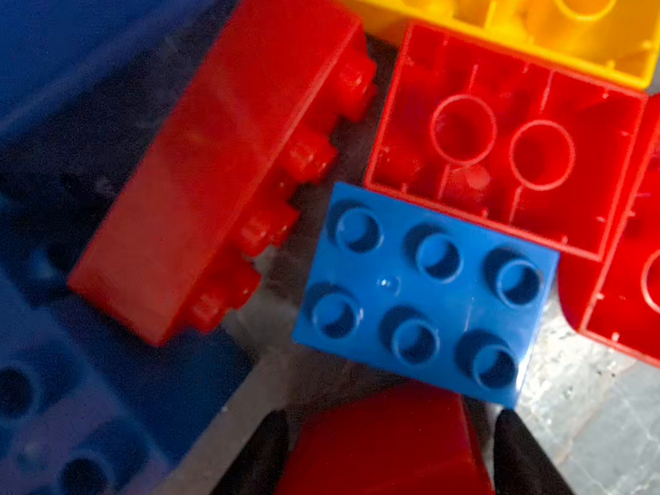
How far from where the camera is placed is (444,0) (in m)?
0.08

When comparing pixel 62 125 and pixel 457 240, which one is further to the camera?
pixel 62 125

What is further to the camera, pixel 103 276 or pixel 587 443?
pixel 587 443

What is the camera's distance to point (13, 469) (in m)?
0.08

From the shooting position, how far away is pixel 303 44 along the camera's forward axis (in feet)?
0.22

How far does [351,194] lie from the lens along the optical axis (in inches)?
3.16

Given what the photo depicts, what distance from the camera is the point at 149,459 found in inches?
2.88

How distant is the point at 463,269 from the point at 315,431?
47 millimetres

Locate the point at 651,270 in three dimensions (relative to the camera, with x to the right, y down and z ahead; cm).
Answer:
(6.6, 0.5, 7.4)

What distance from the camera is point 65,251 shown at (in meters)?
0.09

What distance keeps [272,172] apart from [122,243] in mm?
28

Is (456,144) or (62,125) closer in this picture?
(456,144)

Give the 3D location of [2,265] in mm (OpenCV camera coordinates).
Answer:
(-55, 2, 80)

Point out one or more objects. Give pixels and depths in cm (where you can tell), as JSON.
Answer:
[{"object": "red brick", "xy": [379, 488]}, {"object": "blue brick", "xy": [424, 292], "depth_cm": 8.0}]

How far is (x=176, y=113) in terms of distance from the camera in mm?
72

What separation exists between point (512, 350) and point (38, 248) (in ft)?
0.30

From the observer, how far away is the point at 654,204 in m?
0.07
